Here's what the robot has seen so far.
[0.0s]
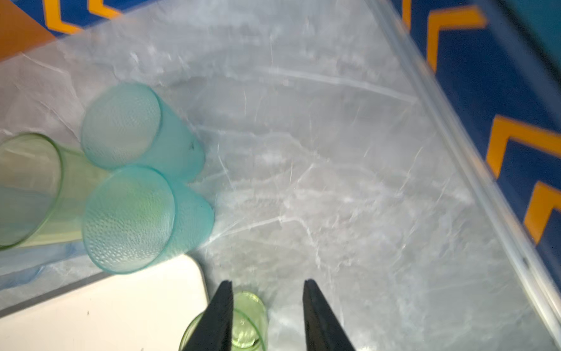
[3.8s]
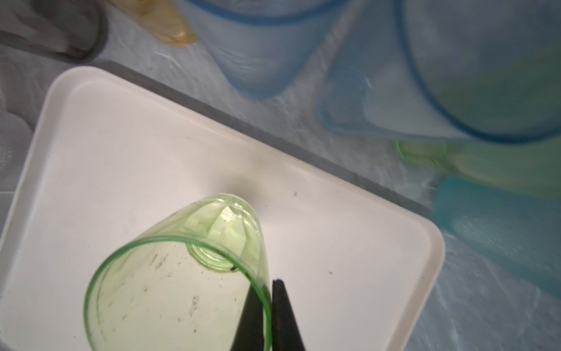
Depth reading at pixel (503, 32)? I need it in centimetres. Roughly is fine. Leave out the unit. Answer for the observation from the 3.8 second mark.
21

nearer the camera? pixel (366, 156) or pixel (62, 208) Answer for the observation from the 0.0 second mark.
pixel (62, 208)

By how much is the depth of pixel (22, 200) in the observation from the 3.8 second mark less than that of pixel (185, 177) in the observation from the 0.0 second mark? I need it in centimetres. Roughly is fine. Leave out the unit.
9

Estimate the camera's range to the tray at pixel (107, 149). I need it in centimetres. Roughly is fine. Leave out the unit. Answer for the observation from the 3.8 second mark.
18

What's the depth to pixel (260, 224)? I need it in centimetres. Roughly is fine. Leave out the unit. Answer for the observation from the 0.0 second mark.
27

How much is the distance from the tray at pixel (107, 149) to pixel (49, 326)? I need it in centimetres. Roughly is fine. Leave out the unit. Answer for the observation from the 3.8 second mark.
17

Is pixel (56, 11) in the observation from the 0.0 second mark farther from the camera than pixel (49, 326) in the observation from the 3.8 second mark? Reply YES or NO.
YES

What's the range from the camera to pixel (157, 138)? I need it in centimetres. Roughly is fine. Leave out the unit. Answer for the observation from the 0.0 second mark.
18

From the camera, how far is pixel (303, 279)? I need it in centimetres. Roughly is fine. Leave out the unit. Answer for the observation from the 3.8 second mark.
22

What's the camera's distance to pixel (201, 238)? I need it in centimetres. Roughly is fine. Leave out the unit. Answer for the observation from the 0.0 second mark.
24

